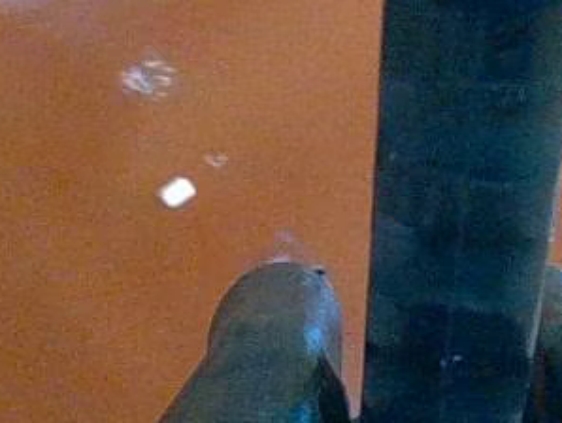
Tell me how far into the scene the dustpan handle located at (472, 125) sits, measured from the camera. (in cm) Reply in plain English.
Seen from the camera, the dustpan handle located at (472, 125) lies at a depth of 5.7 centimetres.
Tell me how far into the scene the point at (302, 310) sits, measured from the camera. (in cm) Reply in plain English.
Seen from the camera, the point at (302, 310) lies at a depth of 7.8 centimetres.
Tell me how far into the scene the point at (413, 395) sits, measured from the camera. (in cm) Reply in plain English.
Seen from the camera, the point at (413, 395) lies at a depth of 6.1 centimetres.
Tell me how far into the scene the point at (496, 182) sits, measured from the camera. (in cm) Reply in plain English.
Seen from the camera, the point at (496, 182) lies at a depth of 5.7 centimetres.
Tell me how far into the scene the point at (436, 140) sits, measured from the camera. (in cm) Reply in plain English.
Seen from the camera, the point at (436, 140) lies at a depth of 5.8 centimetres.
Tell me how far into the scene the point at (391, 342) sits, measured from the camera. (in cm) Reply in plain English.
Seen from the camera, the point at (391, 342) lies at a depth of 6.1 centimetres.
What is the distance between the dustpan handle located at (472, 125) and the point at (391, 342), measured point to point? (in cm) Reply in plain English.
The 3D distance between the dustpan handle located at (472, 125) and the point at (391, 342) comes to 1.9 centimetres.
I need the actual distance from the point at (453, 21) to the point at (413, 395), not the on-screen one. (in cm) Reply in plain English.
Going straight from the point at (453, 21) to the point at (413, 395) covers 3.0 centimetres.
